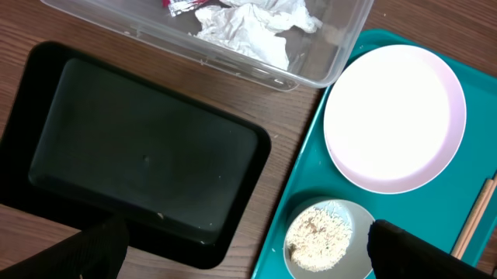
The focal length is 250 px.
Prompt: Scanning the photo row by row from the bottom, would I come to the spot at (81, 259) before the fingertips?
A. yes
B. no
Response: A.

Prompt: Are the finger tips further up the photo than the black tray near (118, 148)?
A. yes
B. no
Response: B.

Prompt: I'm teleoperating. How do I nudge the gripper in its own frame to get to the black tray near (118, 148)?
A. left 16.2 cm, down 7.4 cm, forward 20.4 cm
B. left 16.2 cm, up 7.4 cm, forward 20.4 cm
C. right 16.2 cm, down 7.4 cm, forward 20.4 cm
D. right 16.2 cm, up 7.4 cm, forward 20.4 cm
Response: A.

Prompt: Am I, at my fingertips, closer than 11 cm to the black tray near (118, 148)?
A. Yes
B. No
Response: B.

